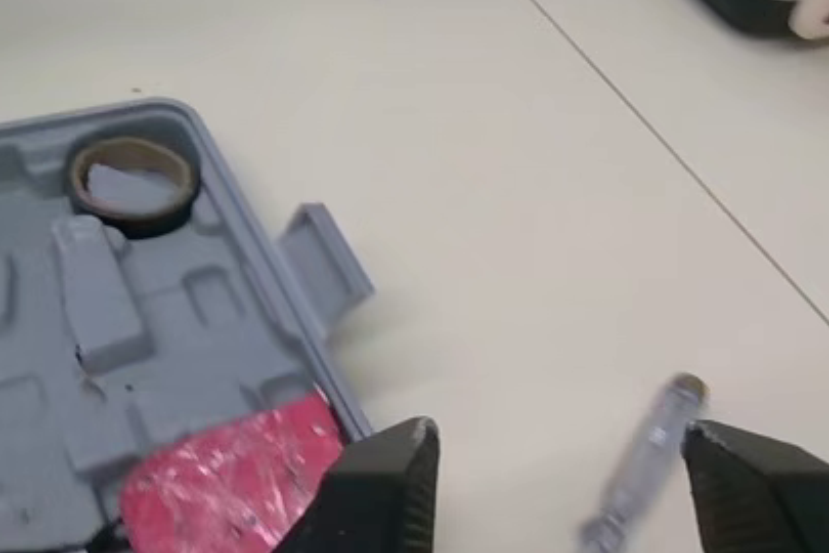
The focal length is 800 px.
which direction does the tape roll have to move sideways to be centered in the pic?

right

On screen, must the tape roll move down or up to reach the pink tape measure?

down

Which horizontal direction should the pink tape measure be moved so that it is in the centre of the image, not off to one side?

right

